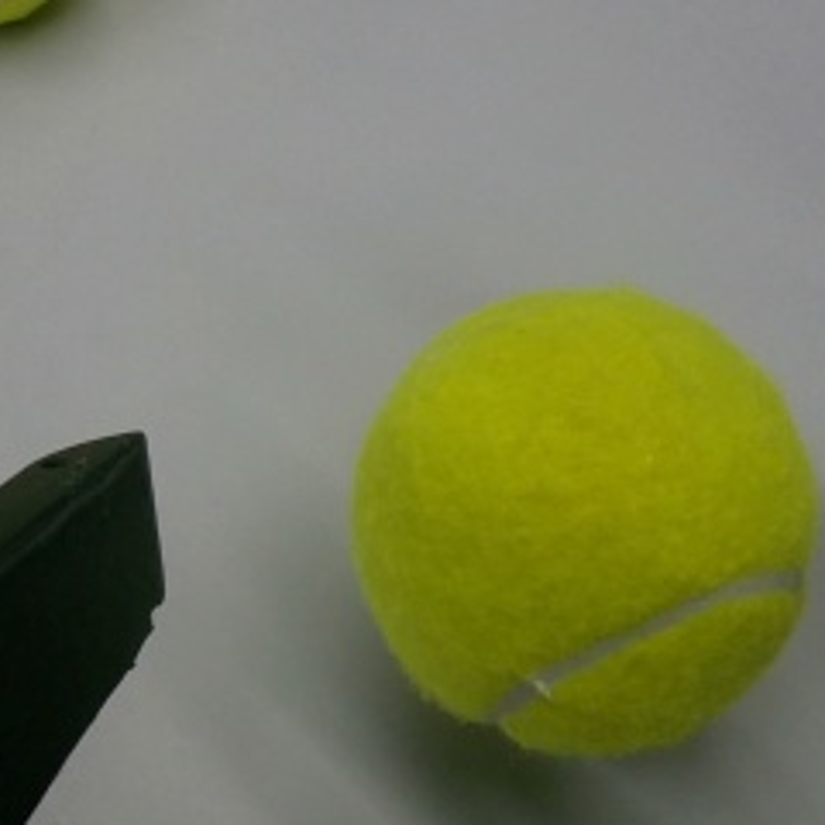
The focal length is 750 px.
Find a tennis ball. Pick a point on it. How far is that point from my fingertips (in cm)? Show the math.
Where the fingertips would meet: pixel (514, 469), depth ≈ 11.2 cm
Tennis ball: pixel (586, 503), depth ≈ 8.2 cm
Forward = object depth - fingertip depth = 8.2 - 11.2 = -3.0 cm
Right of the fingertips ≈ 0.5 cm
Down from the fingertips ≈ 0.2 cm
Distance = sqrt(forward^2 + right^2 + down^2) = sqrt((-3.0)^2 + 0.5^2 + 0.2^2) = 3.0 cm
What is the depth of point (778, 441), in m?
0.091
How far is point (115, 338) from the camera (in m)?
0.166
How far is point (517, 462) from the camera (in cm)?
8.4
